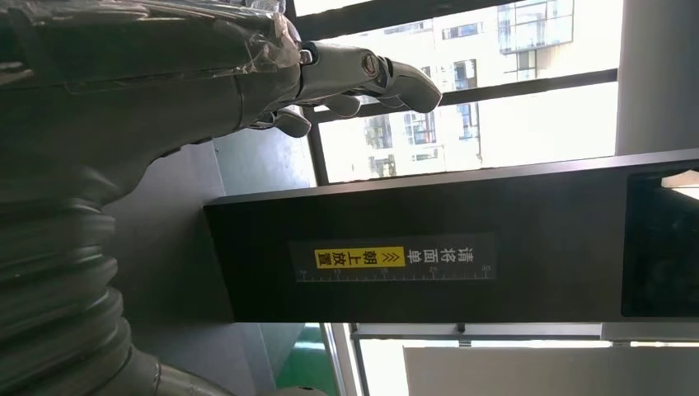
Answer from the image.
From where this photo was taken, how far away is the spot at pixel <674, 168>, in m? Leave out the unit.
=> 0.255
